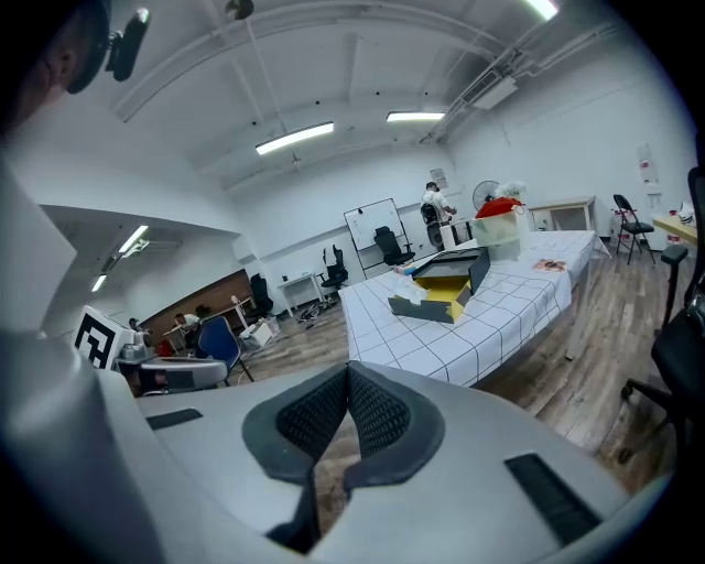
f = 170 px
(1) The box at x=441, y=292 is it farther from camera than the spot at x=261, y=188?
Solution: no
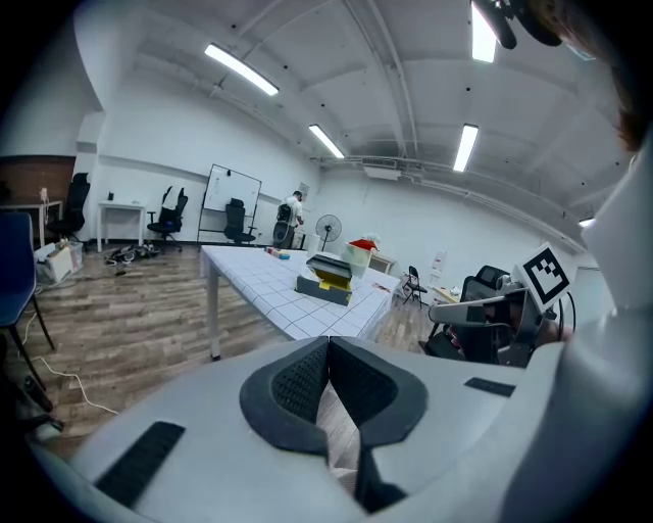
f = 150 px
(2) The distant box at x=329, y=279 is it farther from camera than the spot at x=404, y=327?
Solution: no
